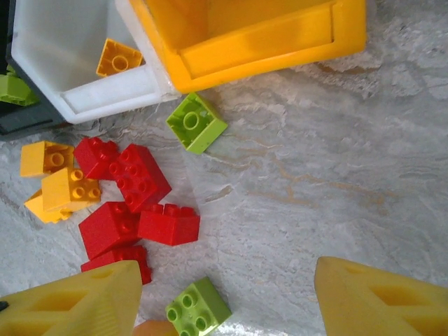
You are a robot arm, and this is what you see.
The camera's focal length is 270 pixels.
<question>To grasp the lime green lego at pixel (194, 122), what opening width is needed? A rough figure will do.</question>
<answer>0.04 meters</answer>
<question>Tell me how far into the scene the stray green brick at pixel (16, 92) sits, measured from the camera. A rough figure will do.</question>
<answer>0.26 meters</answer>
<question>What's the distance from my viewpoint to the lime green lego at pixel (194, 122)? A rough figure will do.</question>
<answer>0.20 meters</answer>
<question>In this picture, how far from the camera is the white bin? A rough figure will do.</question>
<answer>0.24 meters</answer>
